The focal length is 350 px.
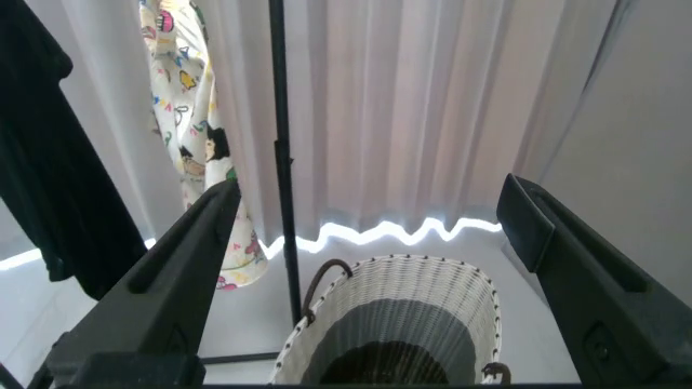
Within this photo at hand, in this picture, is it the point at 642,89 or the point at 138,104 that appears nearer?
the point at 642,89

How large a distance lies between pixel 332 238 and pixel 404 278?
67.4 centimetres

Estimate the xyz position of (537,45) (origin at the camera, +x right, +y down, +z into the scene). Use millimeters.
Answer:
(645, -495, 1145)

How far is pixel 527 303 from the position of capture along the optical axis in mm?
1207

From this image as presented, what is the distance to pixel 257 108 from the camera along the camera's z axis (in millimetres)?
1232

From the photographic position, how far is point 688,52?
774mm

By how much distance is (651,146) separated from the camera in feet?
2.756

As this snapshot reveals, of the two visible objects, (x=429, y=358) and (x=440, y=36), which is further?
(x=440, y=36)

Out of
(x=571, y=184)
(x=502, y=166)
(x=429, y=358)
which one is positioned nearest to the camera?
(x=429, y=358)

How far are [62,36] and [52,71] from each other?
787 mm

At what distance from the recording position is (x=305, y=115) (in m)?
1.257

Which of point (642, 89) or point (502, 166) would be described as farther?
point (502, 166)

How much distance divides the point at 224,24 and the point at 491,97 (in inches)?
37.11

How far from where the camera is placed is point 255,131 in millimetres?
1282

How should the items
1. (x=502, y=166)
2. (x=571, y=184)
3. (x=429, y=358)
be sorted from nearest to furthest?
(x=429, y=358) < (x=571, y=184) < (x=502, y=166)

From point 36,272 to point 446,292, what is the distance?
137.8 cm

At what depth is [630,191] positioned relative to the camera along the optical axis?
892 millimetres

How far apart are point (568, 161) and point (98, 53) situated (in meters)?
1.552

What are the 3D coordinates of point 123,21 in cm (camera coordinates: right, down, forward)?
(-67.7, -53.6, 106.0)

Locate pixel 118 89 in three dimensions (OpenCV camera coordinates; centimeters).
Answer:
(-76.9, -36.2, 117.8)

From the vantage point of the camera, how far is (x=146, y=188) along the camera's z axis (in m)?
1.402

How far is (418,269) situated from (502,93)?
0.796m

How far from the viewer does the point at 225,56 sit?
113.3 centimetres
